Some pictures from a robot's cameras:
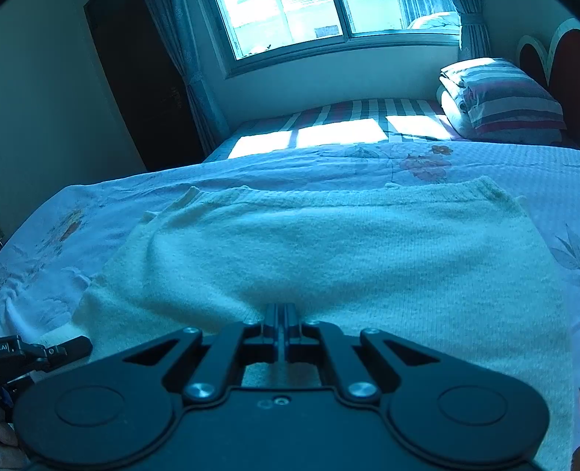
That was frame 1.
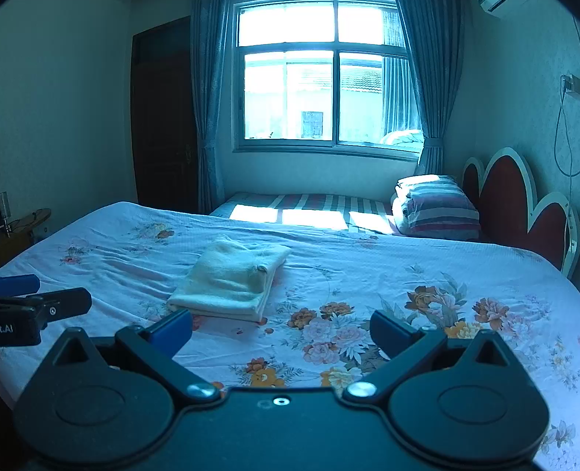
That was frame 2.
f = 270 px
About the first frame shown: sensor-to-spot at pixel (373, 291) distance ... 14.8 centimeters
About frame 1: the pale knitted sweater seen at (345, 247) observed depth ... 18.0 centimeters
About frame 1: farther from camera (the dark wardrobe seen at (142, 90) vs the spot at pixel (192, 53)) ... the dark wardrobe seen at (142, 90)
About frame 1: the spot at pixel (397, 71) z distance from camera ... 136.4 centimeters
